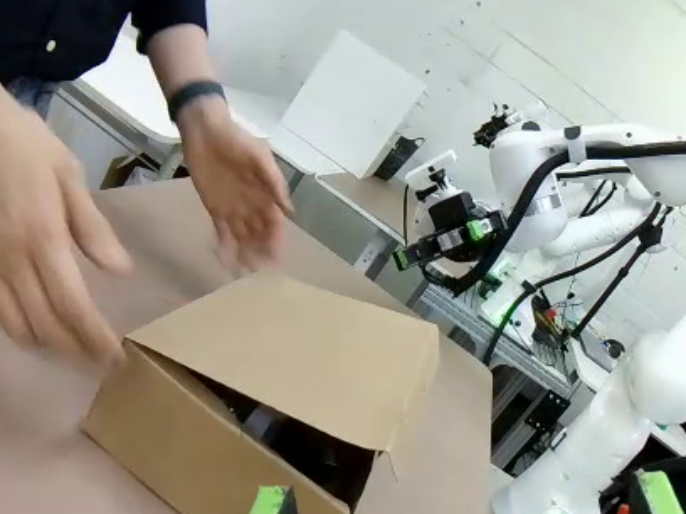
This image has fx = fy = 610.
### Estimate depth: the spot at pixel x=242, y=42. Use cm.
291 centimeters

### What's the camera's distance to the spot at pixel x=535, y=15 (cm)?
300 centimeters

### For the spot at pixel x=118, y=487 and the spot at pixel x=41, y=194, which is farther from the camera?
The spot at pixel x=118, y=487

### The spot at pixel x=179, y=383 and the spot at pixel x=342, y=172: which is further from the camera?
The spot at pixel x=342, y=172

